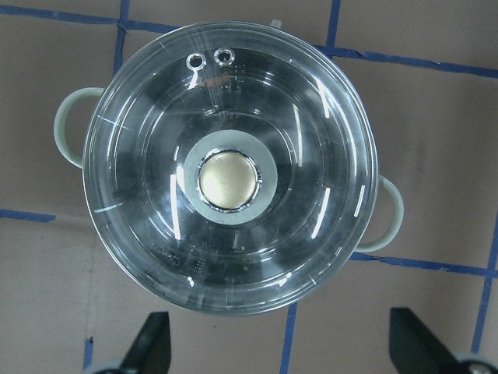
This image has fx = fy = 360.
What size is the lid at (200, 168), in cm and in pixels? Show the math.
Actual size ≈ 24.1 cm
Endpoints: (83, 168), (376, 168)
Apparent size = 376 - 83 = 293 px
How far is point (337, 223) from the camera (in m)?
0.318
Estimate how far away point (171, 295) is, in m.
0.310
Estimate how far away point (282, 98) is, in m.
0.349
